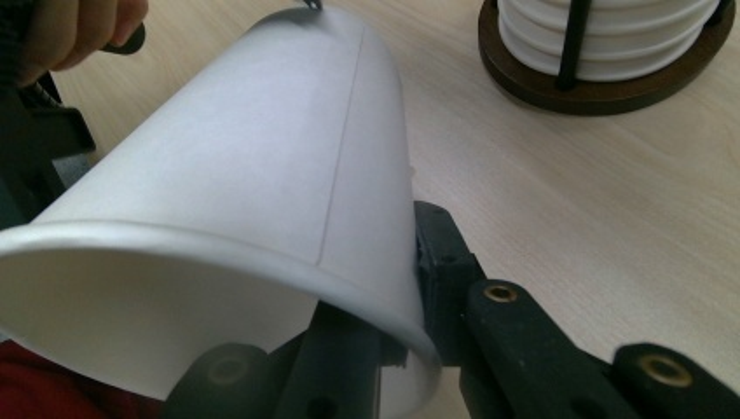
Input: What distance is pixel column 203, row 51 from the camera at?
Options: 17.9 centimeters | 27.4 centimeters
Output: 27.4 centimeters
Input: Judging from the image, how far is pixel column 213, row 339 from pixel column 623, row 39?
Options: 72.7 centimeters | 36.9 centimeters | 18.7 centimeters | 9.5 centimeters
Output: 18.7 centimeters
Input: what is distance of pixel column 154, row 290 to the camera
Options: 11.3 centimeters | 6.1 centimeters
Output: 11.3 centimeters
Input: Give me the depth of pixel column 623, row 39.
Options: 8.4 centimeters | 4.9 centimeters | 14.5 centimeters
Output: 14.5 centimeters
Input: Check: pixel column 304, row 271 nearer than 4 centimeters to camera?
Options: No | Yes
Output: No
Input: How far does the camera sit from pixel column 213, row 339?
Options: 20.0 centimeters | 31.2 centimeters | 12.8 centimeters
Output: 12.8 centimeters
